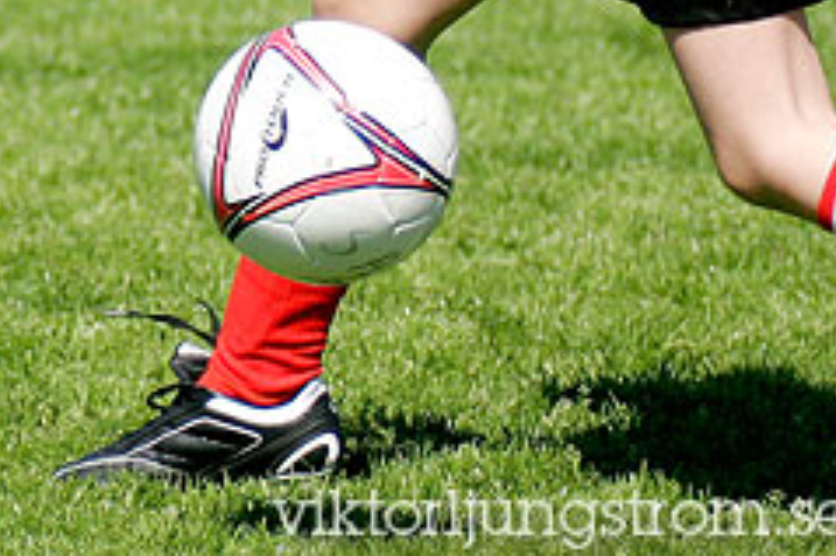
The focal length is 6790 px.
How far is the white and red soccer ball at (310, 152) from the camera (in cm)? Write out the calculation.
Edges: (193, 152), (459, 152)
True span ≈ 26.7 cm
Apparent span = 459 - 193 = 266 px
Distance from the camera = focal length * true span / apparent span = 6790 * 26.7 / 266 = 681.6 cm
